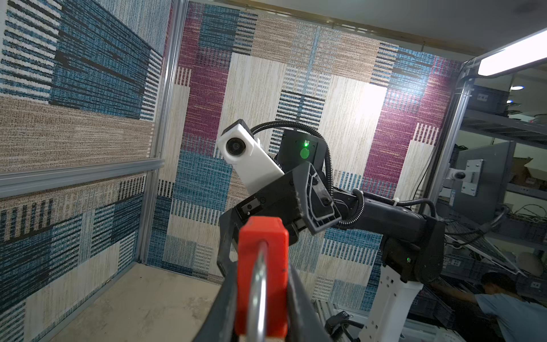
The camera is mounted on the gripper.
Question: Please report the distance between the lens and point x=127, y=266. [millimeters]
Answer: 713 millimeters

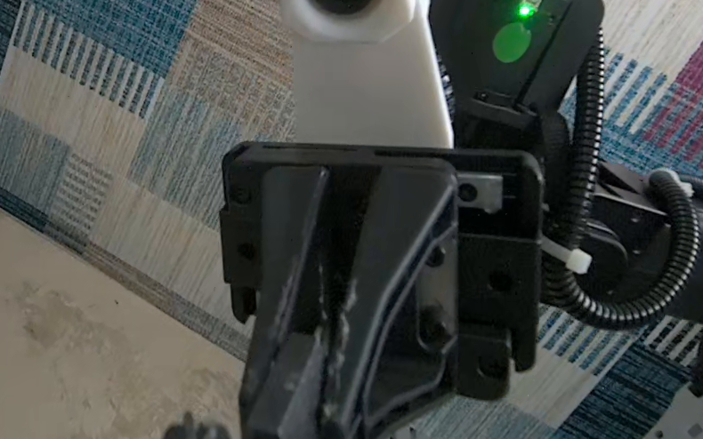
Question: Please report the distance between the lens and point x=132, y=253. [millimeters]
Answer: 801 millimeters

